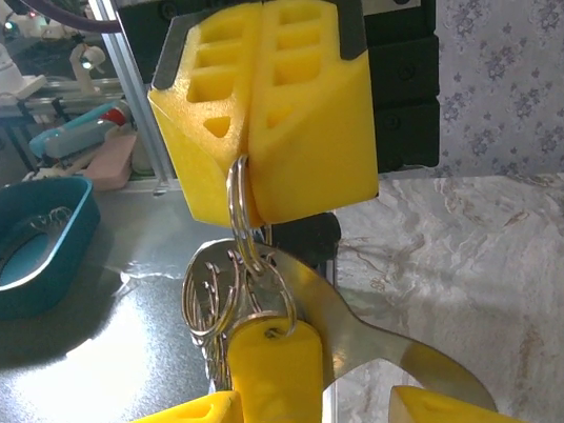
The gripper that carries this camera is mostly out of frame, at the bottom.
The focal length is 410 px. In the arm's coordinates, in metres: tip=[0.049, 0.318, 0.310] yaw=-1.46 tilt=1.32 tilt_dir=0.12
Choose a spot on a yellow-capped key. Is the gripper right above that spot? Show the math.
Yellow-capped key: at (277, 380)
Spot straight below the gripper: below the image
Offset right in the image ≈ -0.010 m
Offset up in the image ≈ 0.009 m
Image right, in the arm's axes = (cos(yaw), sin(yaw)) = (cos(-1.46), sin(-1.46)) = (0.111, -0.994)
Image up, in the arm's axes = (-sin(yaw), cos(yaw)) = (0.994, 0.111)
Move = offset right × image right + offset up × image up = -0.010 × (0.111, -0.994) + 0.009 × (0.994, 0.111) = (0.008, 0.011) m
New position = tip + move = (0.049, 0.318) + (0.008, 0.011) = (0.057, 0.329) m
Length of the move = √(0.008² + 0.011²) = 0.014 m
Lined up (within 0.02 m)? 0.014 < 0.02, so yes
